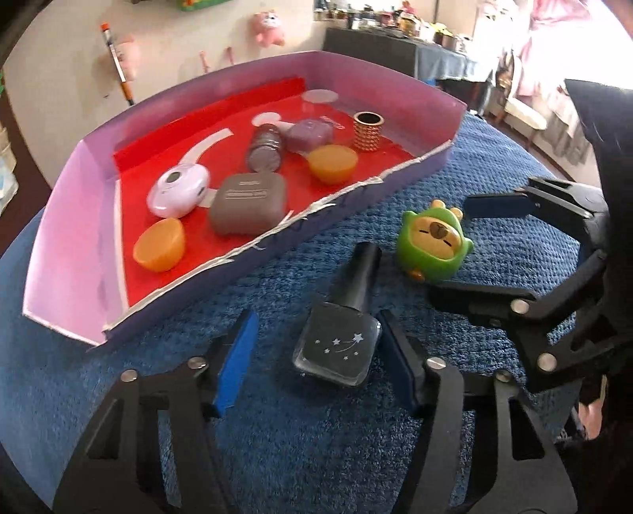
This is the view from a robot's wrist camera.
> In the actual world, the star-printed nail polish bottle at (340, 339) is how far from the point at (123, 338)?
The distance of the star-printed nail polish bottle at (340, 339) from the point at (123, 338) is about 11.6 cm.
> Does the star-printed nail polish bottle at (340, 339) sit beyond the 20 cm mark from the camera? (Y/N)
N
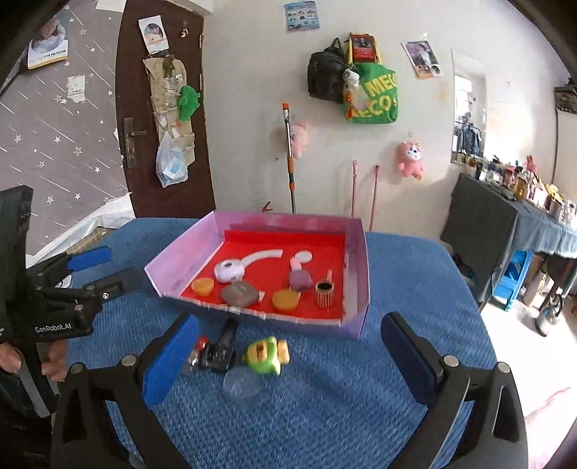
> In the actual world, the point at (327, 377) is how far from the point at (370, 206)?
The distance of the point at (327, 377) from the point at (370, 206) is about 140.6 cm.
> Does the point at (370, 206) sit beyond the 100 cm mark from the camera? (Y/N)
Y
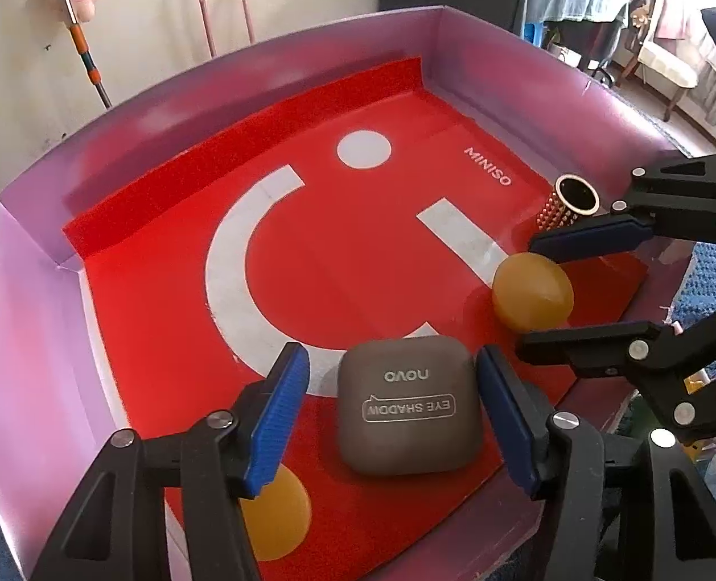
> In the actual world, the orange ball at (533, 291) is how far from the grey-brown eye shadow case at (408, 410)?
The distance of the orange ball at (533, 291) from the grey-brown eye shadow case at (408, 410) is about 7.1 cm.
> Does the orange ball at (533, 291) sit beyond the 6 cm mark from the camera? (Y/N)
Y
